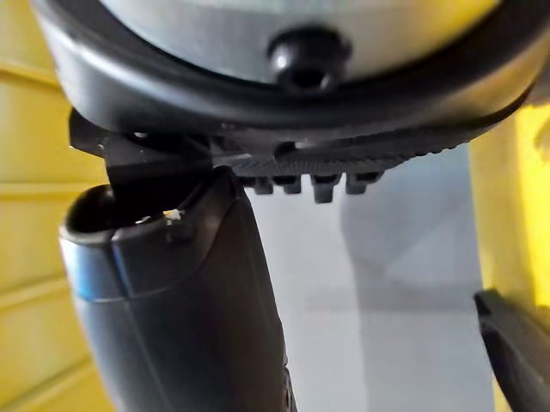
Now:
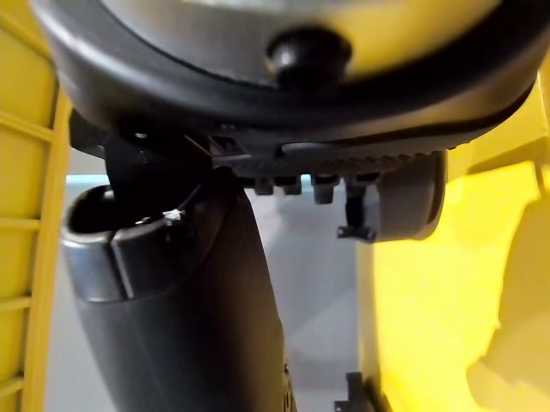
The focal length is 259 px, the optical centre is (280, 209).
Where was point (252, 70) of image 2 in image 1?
moved
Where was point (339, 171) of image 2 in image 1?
on the gripper
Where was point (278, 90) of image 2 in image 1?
moved
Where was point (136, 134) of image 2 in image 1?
on the gripper
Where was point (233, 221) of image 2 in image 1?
on the gripper
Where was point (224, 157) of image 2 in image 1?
on the gripper
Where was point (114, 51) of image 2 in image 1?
moved
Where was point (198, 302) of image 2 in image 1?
on the gripper
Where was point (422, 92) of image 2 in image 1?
on the gripper
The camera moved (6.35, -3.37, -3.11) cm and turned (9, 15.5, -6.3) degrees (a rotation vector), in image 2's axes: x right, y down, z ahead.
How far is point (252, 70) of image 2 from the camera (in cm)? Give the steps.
Match in image 1: it moved, so can't triangulate
Depth by eye ~ 5.5 cm
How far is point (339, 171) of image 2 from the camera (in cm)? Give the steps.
Match in image 1: it moves with the camera, so can't triangulate
Depth by eye ~ 8.6 cm
